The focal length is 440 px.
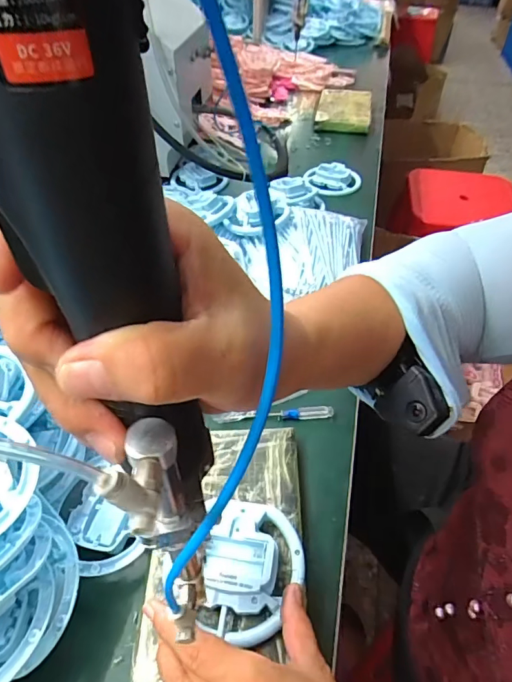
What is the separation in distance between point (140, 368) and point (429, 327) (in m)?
0.178

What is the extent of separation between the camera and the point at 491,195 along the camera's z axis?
1.342 m

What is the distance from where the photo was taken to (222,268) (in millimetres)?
150

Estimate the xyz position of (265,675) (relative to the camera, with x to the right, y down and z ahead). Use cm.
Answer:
(0.5, 18.2, 24.2)

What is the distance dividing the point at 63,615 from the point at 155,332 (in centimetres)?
28.0

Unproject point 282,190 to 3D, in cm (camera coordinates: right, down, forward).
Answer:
(4.4, -25.5, 75.4)

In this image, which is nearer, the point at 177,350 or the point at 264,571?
the point at 177,350

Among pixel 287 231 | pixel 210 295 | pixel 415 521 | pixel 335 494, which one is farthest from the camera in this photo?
pixel 287 231

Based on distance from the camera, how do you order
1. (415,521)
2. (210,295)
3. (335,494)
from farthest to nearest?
1. (415,521)
2. (335,494)
3. (210,295)

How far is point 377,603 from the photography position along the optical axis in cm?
102.2

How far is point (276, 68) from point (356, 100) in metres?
0.276

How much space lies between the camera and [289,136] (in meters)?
0.949

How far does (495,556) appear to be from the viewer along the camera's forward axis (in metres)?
0.233

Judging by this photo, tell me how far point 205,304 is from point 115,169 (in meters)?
0.048

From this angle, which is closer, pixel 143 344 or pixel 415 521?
pixel 143 344

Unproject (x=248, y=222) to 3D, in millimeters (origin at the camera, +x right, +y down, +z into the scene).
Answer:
(-11, -175, 659)

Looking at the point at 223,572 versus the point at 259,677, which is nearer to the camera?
the point at 259,677

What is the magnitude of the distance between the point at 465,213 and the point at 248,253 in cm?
96.4

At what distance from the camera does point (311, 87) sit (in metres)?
1.225

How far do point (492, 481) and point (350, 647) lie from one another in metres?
0.907

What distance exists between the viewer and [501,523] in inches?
9.14

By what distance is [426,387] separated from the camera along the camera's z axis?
22.8 centimetres

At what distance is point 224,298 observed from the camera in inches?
5.73
